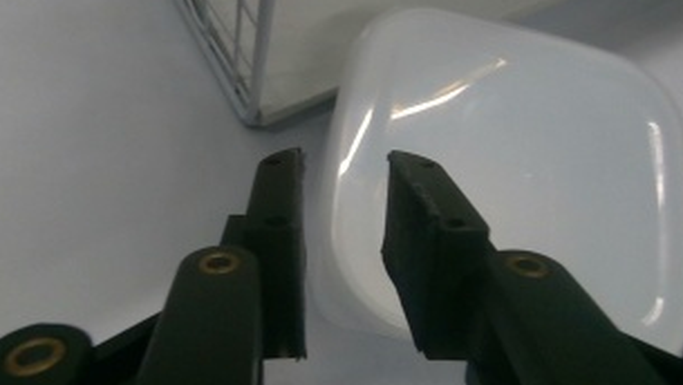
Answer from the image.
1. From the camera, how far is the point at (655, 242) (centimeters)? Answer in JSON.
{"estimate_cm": 16.2}
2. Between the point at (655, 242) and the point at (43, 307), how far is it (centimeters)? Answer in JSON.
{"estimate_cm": 21.1}
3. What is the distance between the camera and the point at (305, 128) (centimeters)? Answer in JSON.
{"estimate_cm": 21.6}
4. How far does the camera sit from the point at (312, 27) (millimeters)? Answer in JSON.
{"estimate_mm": 216}
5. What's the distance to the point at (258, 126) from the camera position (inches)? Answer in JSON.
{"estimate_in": 8.3}
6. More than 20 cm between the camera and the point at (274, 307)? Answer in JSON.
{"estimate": false}
